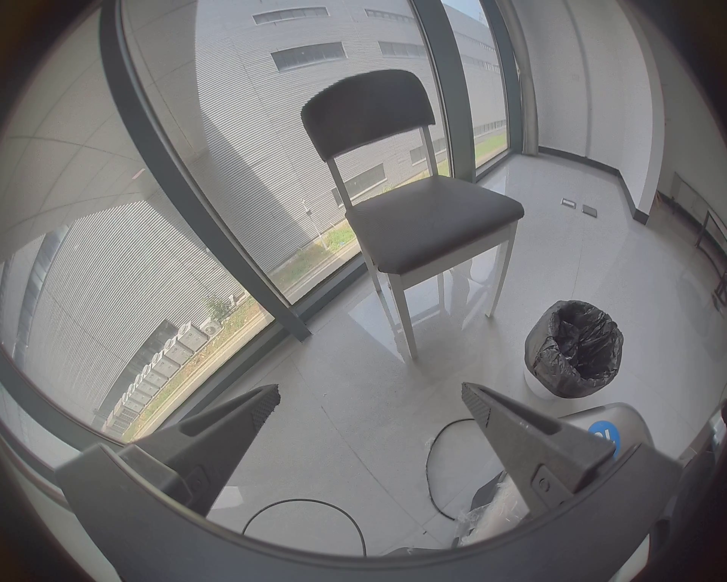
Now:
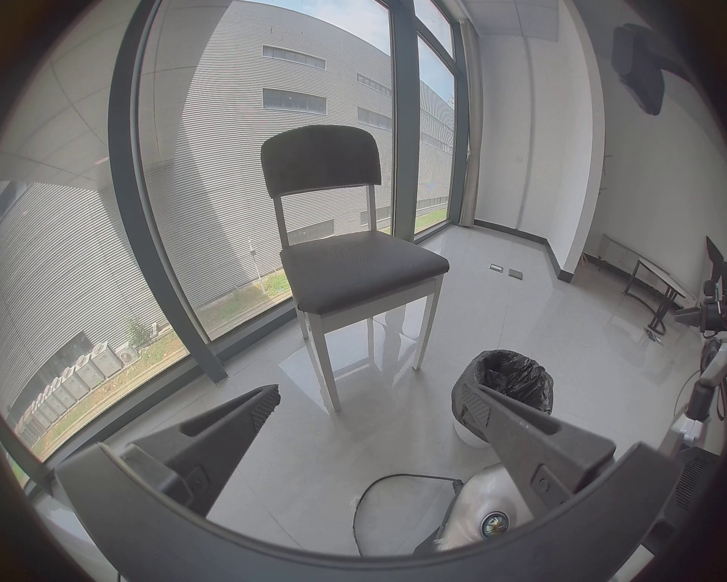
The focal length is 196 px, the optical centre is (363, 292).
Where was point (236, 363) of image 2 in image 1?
[317, 322]
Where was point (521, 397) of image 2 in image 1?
[591, 353]
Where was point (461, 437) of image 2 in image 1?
[530, 387]
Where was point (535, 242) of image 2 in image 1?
[608, 173]
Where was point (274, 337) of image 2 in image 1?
[349, 293]
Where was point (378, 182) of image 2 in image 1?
[432, 122]
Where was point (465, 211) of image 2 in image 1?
[527, 137]
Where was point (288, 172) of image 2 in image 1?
[336, 132]
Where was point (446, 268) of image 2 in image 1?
[521, 214]
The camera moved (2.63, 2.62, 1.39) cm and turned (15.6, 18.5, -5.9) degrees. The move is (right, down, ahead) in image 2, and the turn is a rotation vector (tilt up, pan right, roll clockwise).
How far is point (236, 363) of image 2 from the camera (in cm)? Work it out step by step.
Same point in image 1: (317, 322)
Lens distortion: too large to triangulate
Estimated depth: about 71.0 cm
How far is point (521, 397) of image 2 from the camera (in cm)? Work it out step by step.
Same point in image 1: (591, 353)
Lens distortion: too large to triangulate
Estimated depth: about 39.4 cm
